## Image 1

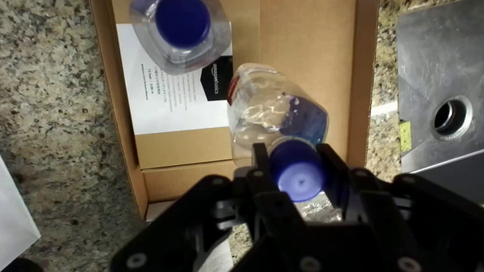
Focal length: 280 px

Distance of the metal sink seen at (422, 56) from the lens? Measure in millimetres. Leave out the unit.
452
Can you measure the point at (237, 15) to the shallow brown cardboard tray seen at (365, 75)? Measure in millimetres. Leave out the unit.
189
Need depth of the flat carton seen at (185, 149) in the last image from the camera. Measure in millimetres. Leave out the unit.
356
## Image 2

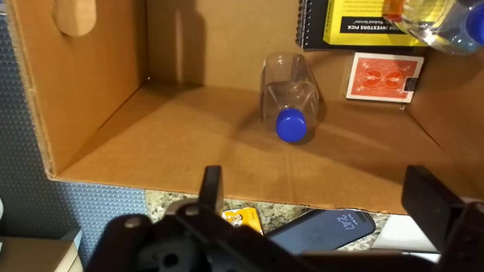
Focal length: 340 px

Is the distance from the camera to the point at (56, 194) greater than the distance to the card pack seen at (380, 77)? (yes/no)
yes
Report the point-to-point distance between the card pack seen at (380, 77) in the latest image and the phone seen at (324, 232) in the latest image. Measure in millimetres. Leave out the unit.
224
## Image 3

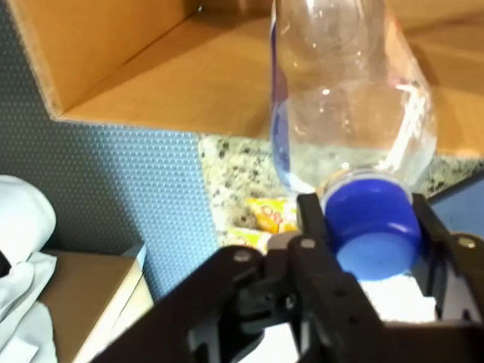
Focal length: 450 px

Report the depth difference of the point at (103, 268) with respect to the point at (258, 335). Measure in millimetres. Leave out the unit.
1816
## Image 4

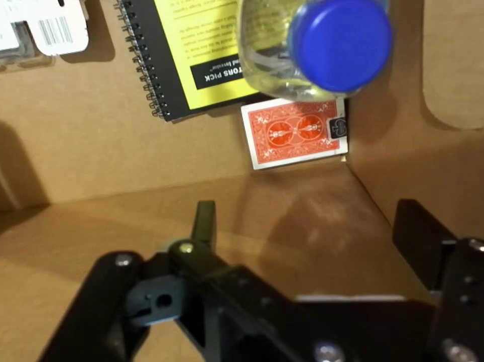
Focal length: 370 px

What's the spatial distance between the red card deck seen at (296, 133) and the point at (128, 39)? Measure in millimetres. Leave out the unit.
160
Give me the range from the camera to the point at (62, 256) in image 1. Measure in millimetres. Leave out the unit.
403
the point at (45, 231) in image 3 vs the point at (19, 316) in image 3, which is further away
point at (45, 231) in image 3
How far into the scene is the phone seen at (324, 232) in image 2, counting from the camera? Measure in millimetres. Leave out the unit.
460
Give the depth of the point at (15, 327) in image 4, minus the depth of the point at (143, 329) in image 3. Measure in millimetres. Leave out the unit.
140
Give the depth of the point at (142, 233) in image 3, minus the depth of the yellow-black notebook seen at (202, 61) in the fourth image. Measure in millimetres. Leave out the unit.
1709
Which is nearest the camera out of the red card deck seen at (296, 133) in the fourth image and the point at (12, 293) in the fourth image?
point at (12, 293) in the fourth image
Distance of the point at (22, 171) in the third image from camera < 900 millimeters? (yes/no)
no
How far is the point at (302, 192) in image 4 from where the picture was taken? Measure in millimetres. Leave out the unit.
325
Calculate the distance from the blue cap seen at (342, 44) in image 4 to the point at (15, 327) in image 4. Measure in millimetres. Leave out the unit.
253
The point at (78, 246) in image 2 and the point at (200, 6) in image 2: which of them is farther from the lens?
point at (78, 246) in image 2
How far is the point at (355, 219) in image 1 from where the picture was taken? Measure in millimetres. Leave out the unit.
117
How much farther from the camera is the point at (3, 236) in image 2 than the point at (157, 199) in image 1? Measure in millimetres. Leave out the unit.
1412
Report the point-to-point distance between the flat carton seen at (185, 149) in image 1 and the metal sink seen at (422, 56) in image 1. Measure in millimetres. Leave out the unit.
408
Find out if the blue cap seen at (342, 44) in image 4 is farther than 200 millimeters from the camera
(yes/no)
no
